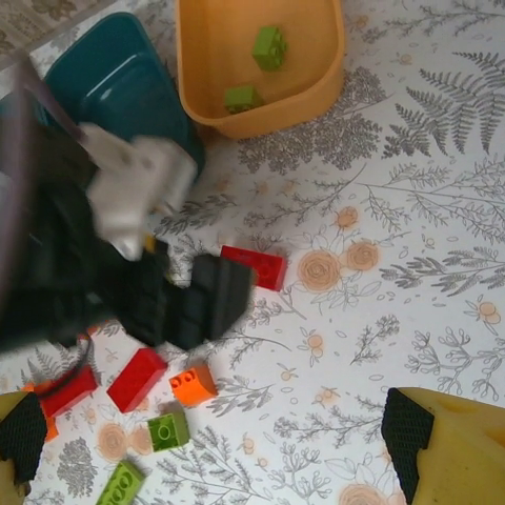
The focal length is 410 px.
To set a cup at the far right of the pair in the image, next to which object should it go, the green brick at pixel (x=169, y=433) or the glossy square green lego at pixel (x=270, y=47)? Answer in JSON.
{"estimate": "the glossy square green lego"}
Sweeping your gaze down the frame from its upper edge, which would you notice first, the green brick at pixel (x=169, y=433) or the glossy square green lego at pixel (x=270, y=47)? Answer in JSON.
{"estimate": "the glossy square green lego"}
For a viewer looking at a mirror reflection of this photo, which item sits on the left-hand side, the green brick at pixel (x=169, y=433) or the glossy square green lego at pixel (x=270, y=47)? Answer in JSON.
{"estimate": "the glossy square green lego"}
